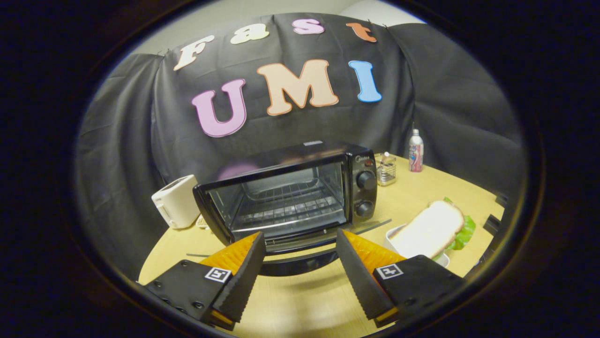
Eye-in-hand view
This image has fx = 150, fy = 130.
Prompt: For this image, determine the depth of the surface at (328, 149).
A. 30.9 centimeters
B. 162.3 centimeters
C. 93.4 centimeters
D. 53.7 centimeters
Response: A

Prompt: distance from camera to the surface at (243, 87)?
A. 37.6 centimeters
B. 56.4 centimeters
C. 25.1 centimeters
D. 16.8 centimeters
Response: B

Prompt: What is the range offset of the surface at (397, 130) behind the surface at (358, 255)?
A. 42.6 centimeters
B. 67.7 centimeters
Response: B

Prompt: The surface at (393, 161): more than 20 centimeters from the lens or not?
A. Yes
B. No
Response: A

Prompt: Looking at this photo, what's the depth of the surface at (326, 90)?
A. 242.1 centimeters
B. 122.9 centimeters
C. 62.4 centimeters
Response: C

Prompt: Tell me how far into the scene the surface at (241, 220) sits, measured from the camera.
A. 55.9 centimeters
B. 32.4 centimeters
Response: B

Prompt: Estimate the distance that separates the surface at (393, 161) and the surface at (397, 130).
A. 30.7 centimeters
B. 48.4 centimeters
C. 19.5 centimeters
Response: B

